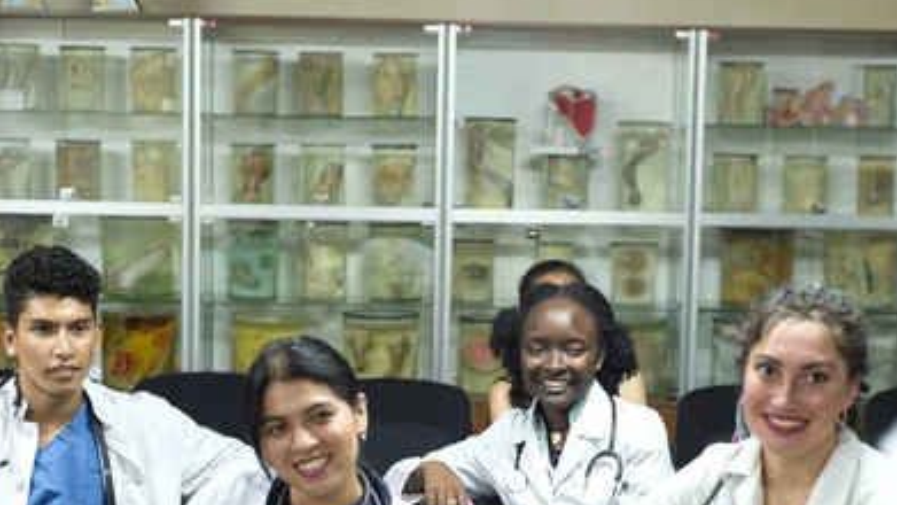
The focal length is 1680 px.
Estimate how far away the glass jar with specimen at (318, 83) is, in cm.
645.7
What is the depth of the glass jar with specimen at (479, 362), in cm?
655.5
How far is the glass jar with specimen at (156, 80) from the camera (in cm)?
641.4
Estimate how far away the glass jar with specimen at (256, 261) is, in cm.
650.8
